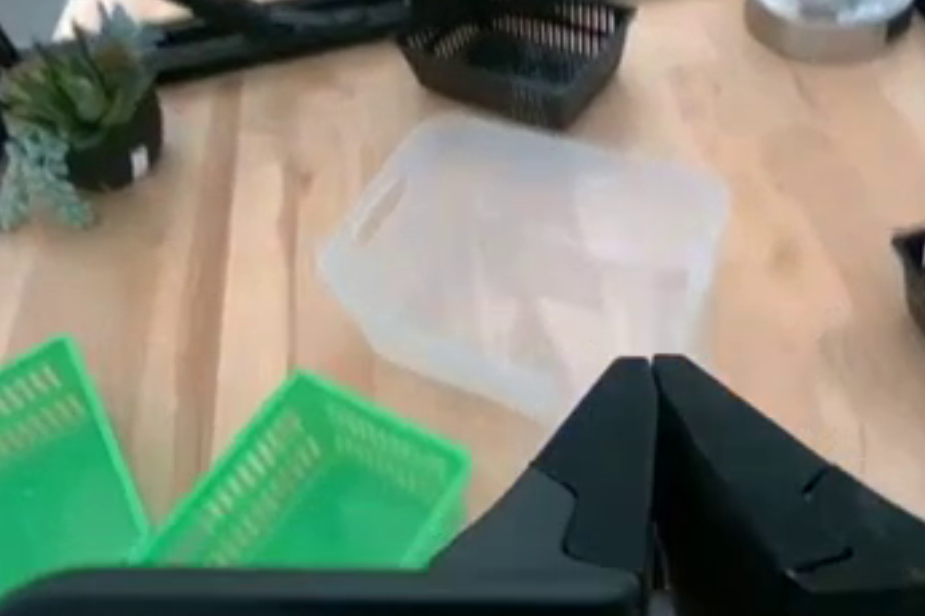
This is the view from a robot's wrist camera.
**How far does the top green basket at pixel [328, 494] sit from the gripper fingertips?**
38.7 cm.

